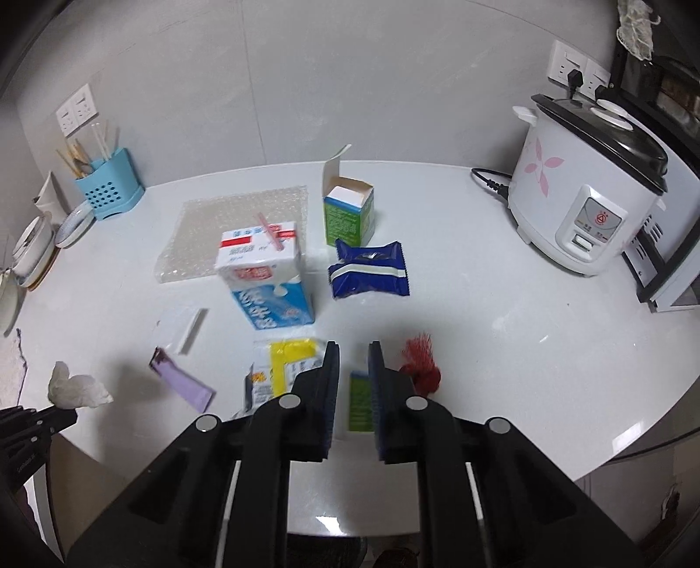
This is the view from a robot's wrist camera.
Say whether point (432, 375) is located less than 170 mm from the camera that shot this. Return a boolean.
false
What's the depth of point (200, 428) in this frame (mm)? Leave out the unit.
59
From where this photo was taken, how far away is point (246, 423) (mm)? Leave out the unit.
70
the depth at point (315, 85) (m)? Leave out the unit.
0.343
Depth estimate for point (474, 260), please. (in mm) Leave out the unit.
327
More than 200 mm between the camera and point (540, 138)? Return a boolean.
true
